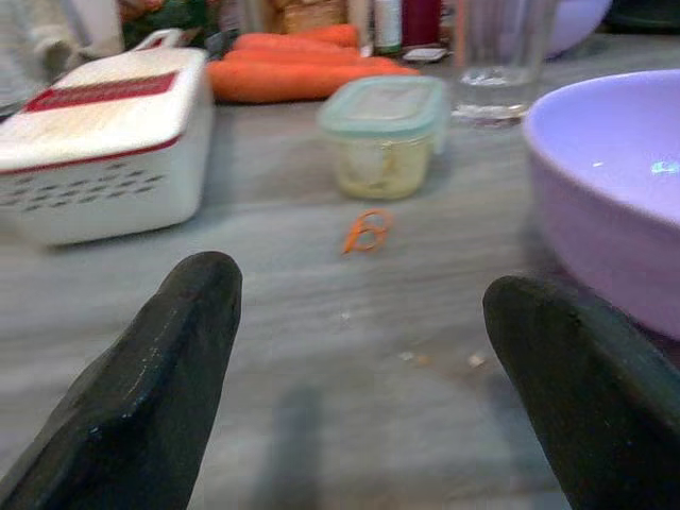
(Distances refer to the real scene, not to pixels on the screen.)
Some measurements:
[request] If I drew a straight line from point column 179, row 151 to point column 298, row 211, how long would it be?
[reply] approx. 6.7 cm
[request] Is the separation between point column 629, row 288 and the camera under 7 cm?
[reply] no
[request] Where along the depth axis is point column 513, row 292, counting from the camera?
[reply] approx. 9.5 cm
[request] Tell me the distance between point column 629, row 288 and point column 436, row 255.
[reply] approx. 8.2 cm
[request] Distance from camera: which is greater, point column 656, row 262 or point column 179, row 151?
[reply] point column 179, row 151
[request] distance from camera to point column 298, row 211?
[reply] approx. 23.6 cm
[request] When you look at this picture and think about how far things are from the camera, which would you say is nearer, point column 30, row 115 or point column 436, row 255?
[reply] point column 436, row 255
